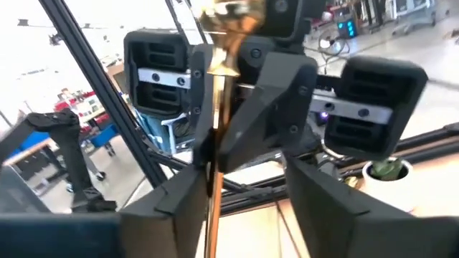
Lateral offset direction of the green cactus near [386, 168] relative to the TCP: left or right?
right

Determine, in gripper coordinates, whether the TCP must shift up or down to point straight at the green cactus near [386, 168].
down

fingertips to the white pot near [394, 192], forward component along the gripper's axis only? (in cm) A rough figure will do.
24 cm

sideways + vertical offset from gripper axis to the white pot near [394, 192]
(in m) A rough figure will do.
0.28 m right, then 0.19 m down

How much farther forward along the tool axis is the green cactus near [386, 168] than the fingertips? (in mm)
271 mm

